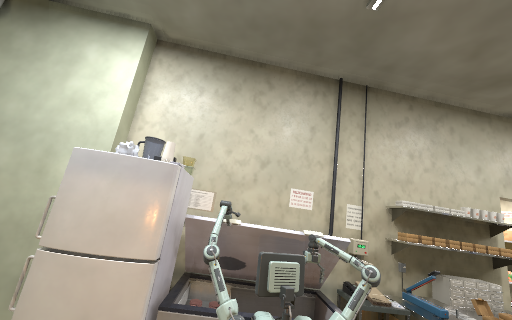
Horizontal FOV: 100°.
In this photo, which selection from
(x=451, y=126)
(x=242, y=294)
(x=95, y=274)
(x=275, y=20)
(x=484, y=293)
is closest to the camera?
(x=95, y=274)

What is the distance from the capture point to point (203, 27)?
228.6cm

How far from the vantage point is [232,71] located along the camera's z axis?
8.536ft

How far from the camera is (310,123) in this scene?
2592 millimetres

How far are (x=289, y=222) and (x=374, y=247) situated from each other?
98.8cm

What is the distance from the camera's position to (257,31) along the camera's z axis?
7.318 ft

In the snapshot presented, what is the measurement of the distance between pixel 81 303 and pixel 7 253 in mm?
1305

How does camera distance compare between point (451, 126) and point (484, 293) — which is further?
point (451, 126)

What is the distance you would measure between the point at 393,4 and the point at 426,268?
8.741 feet

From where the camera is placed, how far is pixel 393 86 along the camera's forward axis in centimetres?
274.4

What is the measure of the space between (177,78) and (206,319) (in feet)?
7.603

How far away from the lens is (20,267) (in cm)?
173.1

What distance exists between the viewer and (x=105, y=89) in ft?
6.976

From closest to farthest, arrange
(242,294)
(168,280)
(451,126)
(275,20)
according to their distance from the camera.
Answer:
1. (168,280)
2. (242,294)
3. (275,20)
4. (451,126)

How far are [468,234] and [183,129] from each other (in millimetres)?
3524

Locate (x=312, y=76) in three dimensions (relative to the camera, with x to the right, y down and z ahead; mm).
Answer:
(714, -1055, 2736)

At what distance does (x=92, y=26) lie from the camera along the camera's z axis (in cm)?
224.8

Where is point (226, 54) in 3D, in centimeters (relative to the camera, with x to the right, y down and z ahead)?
(-35.9, -128.4, 263.6)

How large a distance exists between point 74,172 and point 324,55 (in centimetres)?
247.6

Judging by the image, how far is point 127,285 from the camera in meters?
1.135

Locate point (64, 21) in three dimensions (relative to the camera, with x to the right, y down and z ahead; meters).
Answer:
(-1.963, -1.419, 2.219)

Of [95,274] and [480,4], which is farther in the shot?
[480,4]

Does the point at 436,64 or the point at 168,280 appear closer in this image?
the point at 168,280
